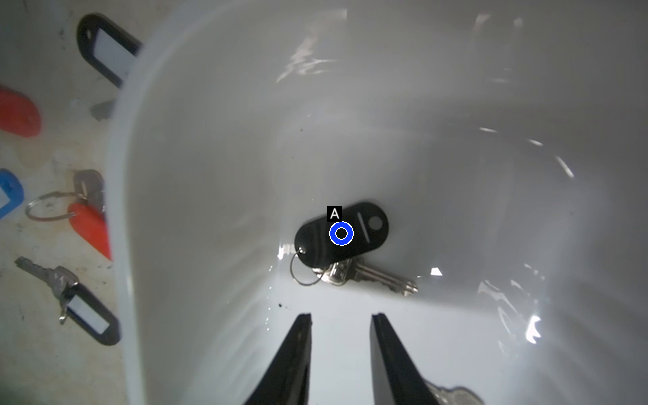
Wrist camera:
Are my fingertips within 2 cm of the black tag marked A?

no

